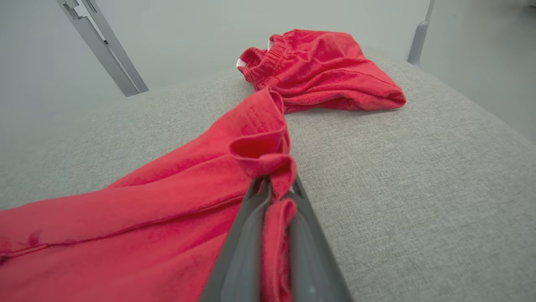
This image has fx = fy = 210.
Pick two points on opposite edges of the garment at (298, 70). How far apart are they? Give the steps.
True size ≈ 16.0 cm
Edge pixels: (242, 72), (379, 68)
Size in the image = √((379 − 242)² + (72 − 68)²) = 137 px
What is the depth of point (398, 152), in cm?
17.9
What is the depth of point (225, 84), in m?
0.313
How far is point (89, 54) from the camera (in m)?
0.560
